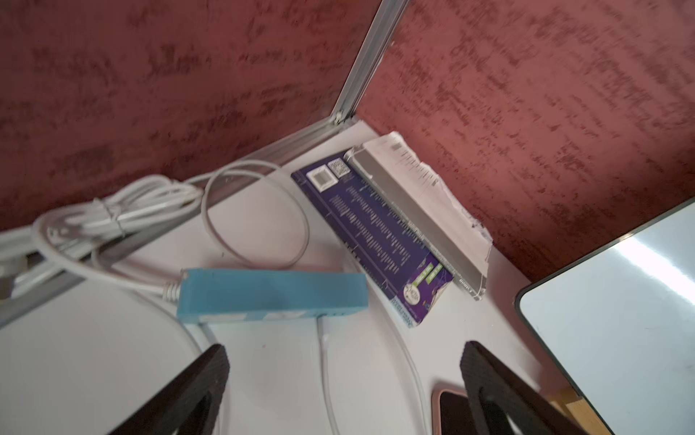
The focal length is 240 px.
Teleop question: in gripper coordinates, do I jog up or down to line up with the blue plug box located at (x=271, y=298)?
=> down
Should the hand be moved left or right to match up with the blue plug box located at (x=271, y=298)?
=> left
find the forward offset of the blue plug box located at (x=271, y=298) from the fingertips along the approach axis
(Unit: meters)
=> 0.095 m
